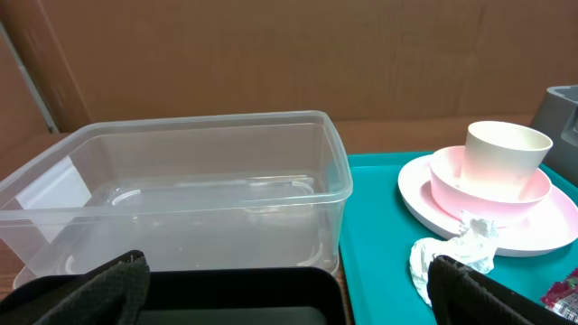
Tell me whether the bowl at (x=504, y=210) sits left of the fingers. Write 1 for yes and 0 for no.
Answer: 0
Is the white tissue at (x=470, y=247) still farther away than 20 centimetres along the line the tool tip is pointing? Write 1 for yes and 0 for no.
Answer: 0
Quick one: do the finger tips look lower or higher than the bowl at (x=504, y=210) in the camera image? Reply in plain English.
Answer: The finger tips are lower in the camera image.
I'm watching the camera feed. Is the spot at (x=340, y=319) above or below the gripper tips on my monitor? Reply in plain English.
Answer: The spot at (x=340, y=319) appears below the gripper tips in the camera image.
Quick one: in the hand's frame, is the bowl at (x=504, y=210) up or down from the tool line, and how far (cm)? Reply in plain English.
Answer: The up/down offset of the bowl at (x=504, y=210) from the tool axis, in the gripper's own frame, is 10 centimetres down.
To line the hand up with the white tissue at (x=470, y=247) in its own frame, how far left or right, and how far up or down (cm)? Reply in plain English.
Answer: The sideways and vertical offset from the gripper's axis to the white tissue at (x=470, y=247) is 17 centimetres right and 11 centimetres down.
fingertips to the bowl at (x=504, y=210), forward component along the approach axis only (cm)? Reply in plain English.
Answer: To be level with the bowl at (x=504, y=210), the gripper must still advance 17 centimetres.
